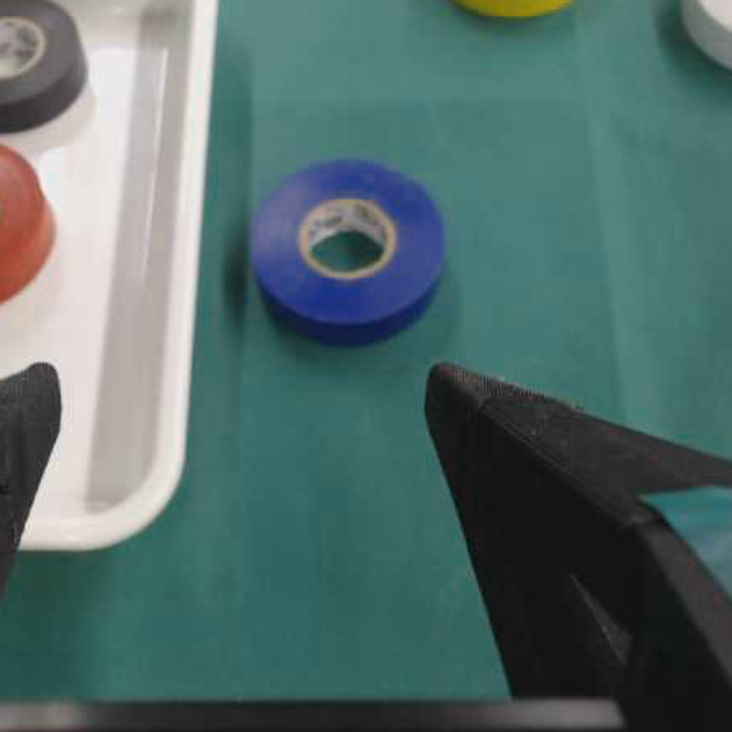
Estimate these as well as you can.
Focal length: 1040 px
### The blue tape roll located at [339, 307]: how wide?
2.9 inches

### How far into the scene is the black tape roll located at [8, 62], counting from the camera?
18.9 inches

